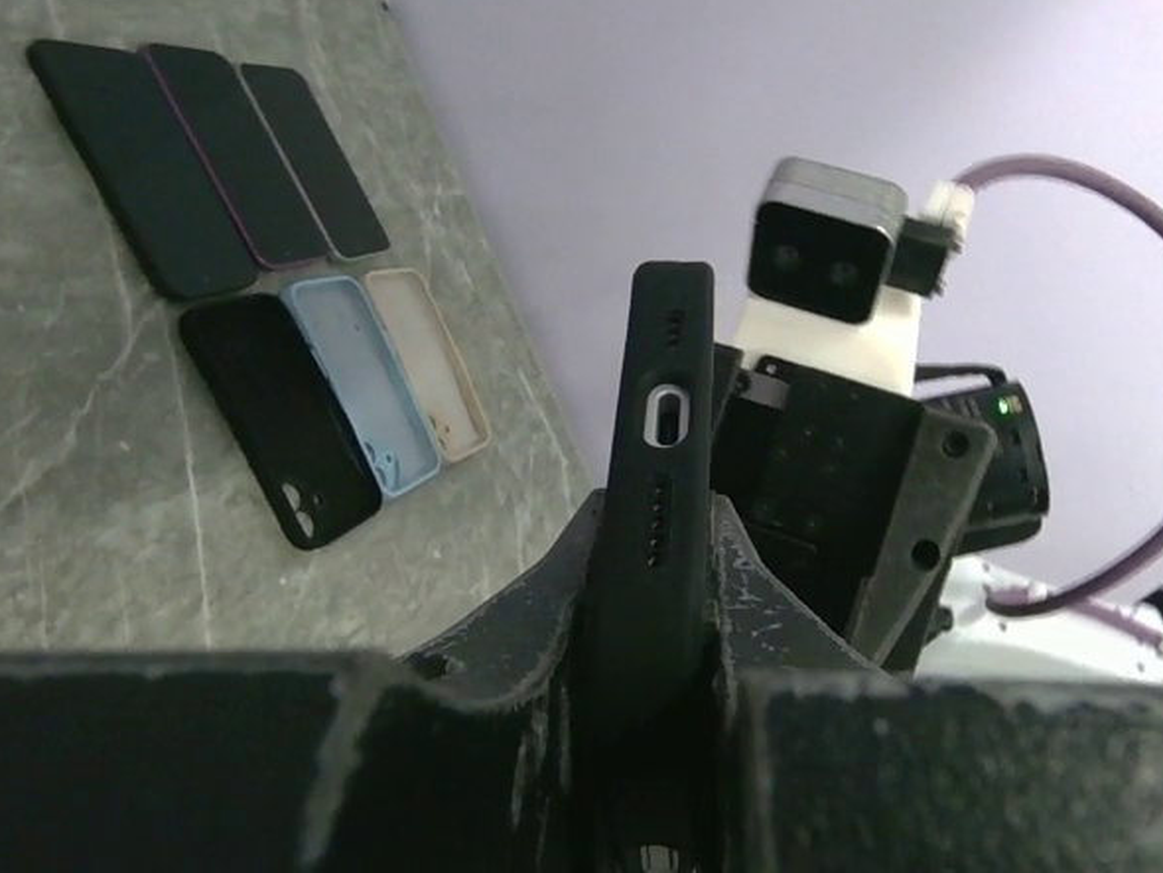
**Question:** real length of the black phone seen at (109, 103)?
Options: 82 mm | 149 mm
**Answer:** 149 mm

